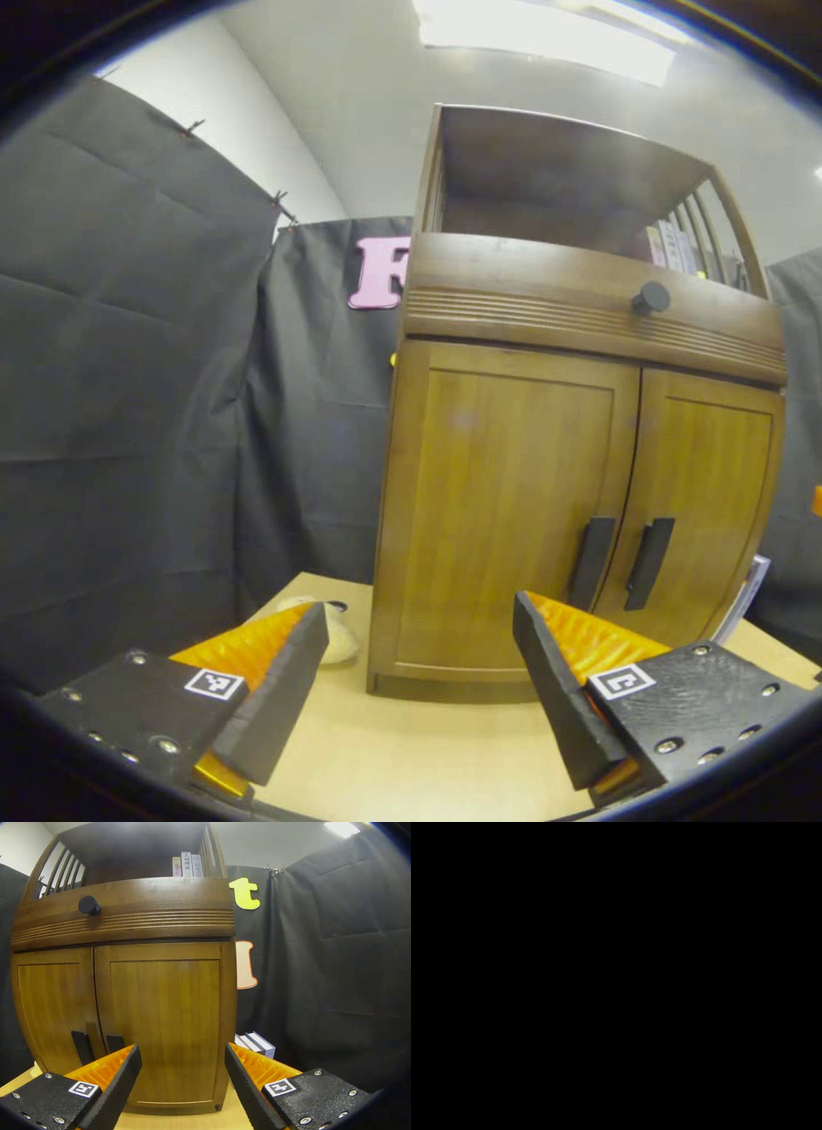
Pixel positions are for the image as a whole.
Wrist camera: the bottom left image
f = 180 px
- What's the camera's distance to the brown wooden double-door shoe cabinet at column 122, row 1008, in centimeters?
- Looks like 30.2 cm.
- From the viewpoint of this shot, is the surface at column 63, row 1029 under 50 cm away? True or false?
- True
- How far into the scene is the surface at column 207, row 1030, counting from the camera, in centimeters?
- I'd say 33.8 cm.
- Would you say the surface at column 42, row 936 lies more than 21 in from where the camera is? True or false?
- False
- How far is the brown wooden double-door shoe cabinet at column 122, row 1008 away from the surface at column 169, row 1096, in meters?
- They're about 0.307 m apart.
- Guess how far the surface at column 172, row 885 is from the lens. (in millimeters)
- It's roughly 304 mm from the lens.
